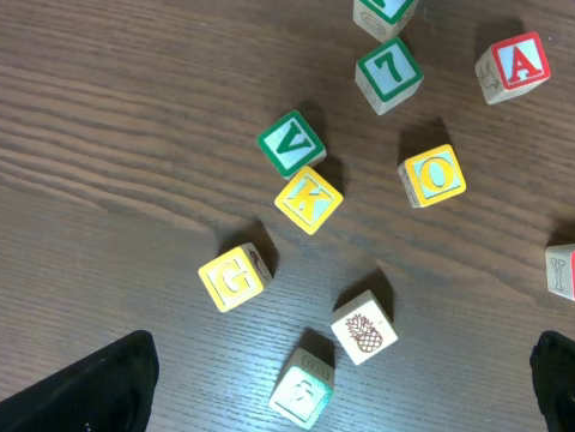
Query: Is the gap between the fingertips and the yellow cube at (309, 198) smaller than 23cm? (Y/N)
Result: Y
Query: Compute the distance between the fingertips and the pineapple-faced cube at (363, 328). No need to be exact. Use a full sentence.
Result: Measured from the fingertips, the pineapple-faced cube at (363, 328) is 14cm away.
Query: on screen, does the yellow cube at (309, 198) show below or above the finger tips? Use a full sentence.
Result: In the 2D image, the yellow cube at (309, 198) is above the finger tips.
